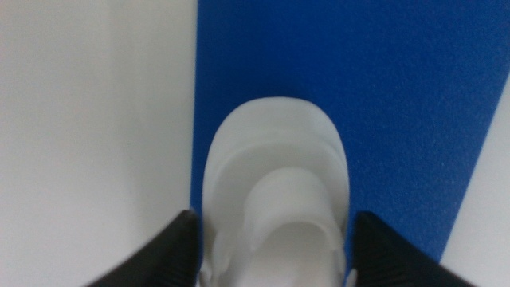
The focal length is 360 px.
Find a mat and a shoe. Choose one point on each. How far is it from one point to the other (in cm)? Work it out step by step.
Mat: at (398, 95), depth: about 11.9 cm
Shoe: at (274, 167), depth: about 11.7 cm
Difference in the image plane: about 4.7 cm
Depth difference = 11.9 - 11.7 = 0.2 cm
Straight-line distance = sqrt(difference in the image plane^2 + depth difference^2) = sqrt(4.7^2 + 0.2^2) = 4.7 cm
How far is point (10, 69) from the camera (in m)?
0.12
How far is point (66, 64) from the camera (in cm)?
12.0
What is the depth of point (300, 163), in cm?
11.7
